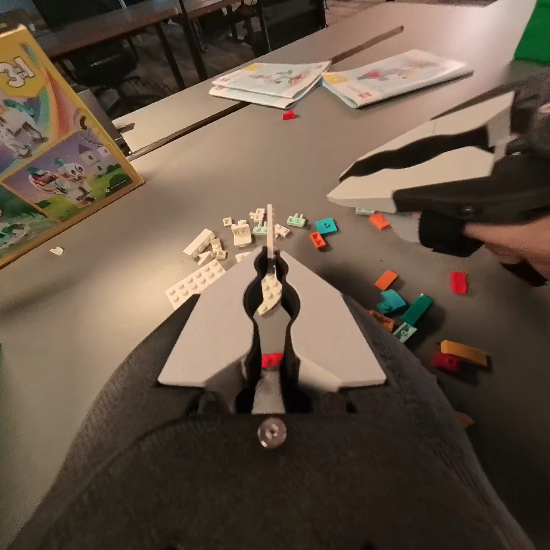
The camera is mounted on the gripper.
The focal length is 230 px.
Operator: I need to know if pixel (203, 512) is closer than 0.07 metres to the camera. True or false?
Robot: True.
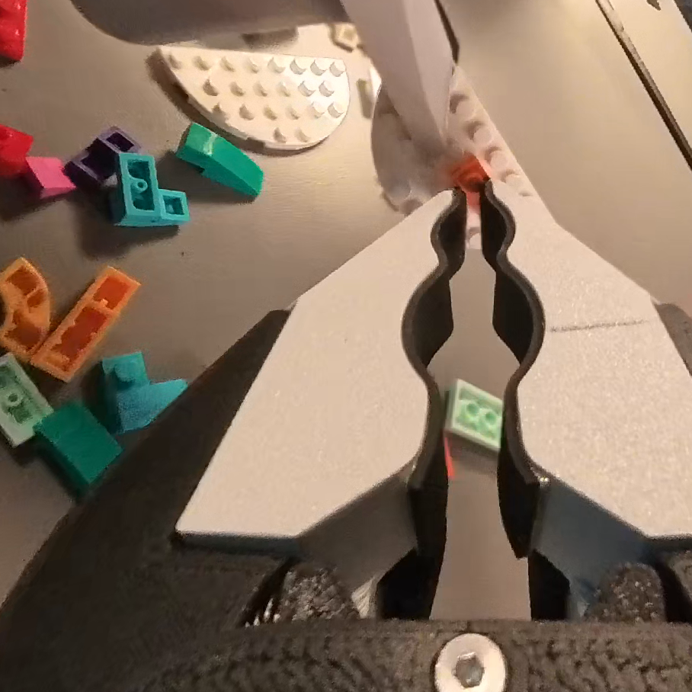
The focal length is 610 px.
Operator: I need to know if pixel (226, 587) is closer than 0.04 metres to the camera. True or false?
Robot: False.
